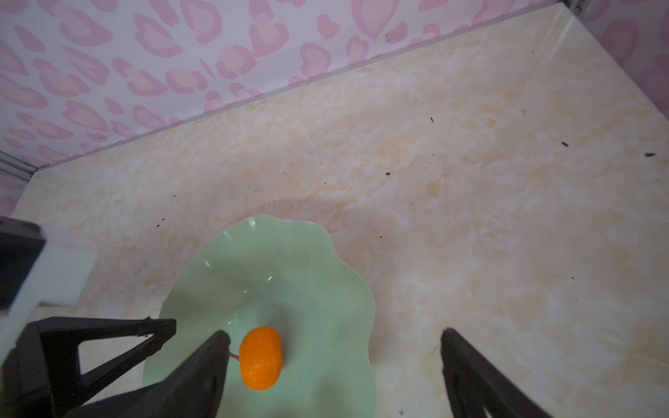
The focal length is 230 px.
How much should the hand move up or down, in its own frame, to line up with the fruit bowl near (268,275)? In the tool frame, the vertical correction needed to align with the fruit bowl near (268,275) is 10.5 cm down.
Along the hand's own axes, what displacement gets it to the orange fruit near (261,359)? It needs 6.2 cm left, 12.2 cm down and 7.1 cm forward.
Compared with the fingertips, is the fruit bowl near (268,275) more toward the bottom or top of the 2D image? The fruit bowl near (268,275) is closer to the top edge than the fingertips.
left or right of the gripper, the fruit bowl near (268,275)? I'd say left.
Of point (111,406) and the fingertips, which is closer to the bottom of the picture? Point (111,406) is closer to the bottom edge than the fingertips.
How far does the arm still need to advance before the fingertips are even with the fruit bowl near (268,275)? 15.6 cm forward.
